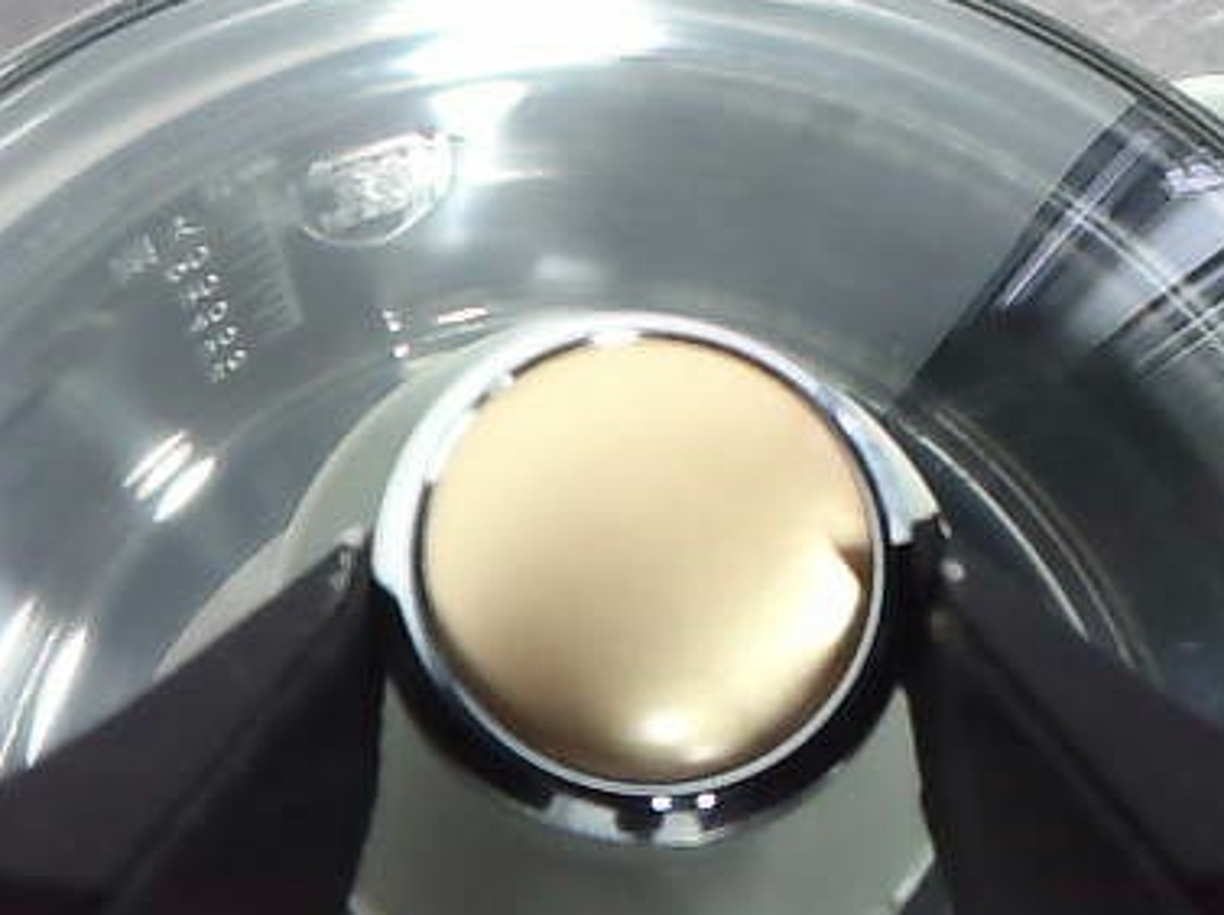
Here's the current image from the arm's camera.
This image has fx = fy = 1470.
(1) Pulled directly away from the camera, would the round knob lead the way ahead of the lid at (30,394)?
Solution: No.
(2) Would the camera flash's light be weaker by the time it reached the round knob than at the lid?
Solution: No.
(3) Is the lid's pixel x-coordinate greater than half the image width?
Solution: No.
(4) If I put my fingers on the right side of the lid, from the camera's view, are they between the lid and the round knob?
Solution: Yes.
